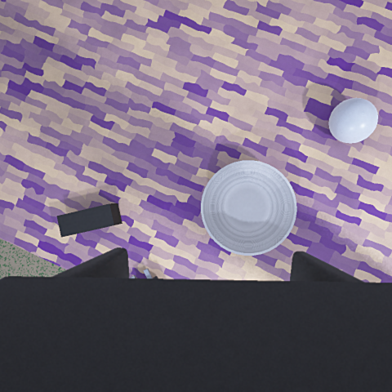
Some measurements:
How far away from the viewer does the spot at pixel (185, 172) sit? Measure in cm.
Around 38.1cm.
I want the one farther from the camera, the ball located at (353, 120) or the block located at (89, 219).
The block.
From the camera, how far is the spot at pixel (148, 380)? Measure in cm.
Around 4.1cm.
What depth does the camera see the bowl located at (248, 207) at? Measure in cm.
Around 36.1cm.
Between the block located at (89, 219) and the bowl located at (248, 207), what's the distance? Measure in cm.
Around 22.7cm.
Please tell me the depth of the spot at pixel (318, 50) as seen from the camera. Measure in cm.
Around 35.2cm.
